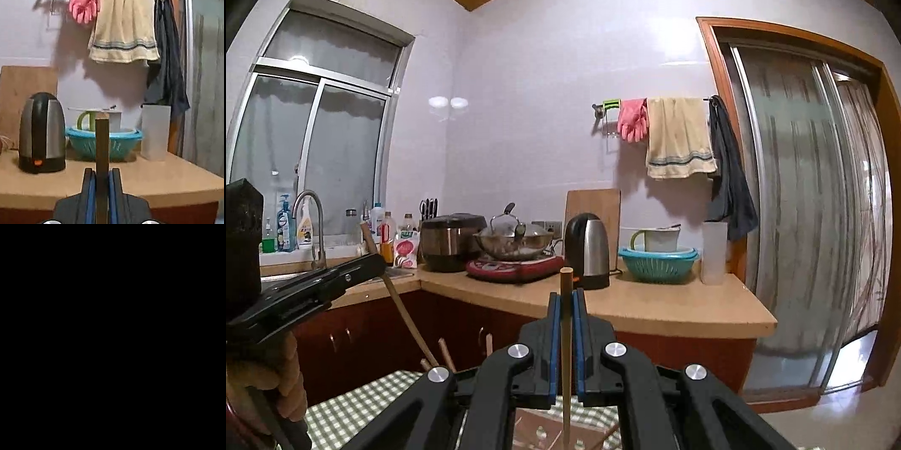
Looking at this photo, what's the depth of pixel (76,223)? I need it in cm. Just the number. 8.2
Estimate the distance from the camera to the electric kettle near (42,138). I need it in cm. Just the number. 71.5
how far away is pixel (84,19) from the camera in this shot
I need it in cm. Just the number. 101.5
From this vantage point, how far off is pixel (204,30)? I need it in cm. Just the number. 155.0
